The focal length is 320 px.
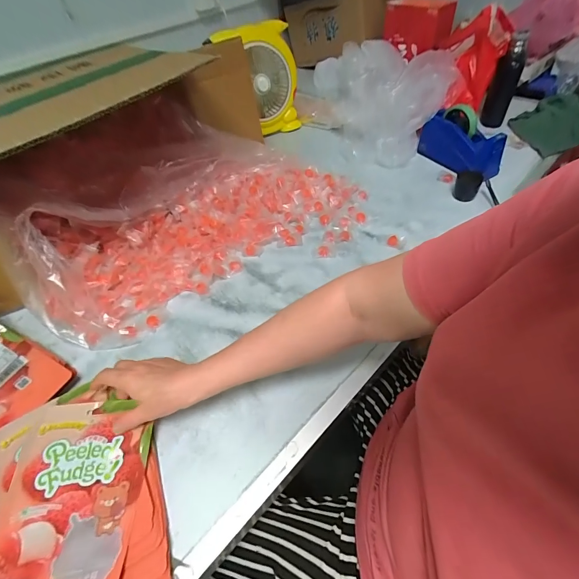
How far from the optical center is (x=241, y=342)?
1.308 feet

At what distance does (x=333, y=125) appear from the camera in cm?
92.7

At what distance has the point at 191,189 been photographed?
0.69 m

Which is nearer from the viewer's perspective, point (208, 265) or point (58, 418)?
point (58, 418)

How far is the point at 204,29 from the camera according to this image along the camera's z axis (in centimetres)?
103.2

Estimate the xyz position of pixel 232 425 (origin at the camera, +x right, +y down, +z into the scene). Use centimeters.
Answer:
(-7.9, 19.3, 45.7)

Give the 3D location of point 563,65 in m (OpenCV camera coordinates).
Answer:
(0.876, -0.715, 0.981)

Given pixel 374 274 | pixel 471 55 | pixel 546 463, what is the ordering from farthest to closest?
pixel 471 55 > pixel 374 274 > pixel 546 463

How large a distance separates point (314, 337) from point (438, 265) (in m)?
0.17

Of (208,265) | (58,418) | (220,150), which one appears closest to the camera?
(58,418)

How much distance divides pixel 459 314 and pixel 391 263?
4.02 inches

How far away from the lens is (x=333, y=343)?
0.38 metres

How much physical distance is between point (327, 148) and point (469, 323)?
0.98m

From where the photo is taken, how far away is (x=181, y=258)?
2.079ft

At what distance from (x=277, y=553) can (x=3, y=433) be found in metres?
0.40

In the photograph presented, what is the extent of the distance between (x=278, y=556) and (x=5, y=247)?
0.61 metres

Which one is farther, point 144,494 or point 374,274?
point 144,494

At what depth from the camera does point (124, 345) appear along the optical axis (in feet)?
1.83

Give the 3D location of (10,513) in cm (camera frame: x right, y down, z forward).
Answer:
(-32.6, 26.3, 39.0)

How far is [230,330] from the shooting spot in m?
0.56

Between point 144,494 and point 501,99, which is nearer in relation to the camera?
point 144,494

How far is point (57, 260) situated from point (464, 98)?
986 millimetres

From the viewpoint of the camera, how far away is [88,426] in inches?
17.32
